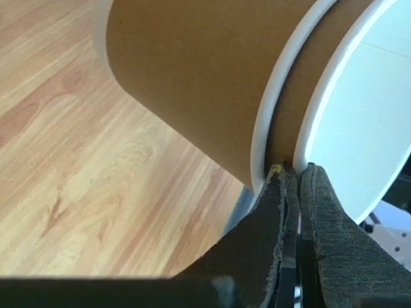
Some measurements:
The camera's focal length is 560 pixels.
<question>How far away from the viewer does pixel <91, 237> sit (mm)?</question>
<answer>364</answer>
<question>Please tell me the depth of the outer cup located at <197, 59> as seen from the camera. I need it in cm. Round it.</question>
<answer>17</answer>
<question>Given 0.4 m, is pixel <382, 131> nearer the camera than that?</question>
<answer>yes</answer>
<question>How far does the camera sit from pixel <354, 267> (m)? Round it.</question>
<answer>0.08</answer>
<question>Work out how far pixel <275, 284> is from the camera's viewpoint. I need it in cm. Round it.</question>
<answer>7</answer>
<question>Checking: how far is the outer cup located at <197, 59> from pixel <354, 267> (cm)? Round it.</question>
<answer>10</answer>
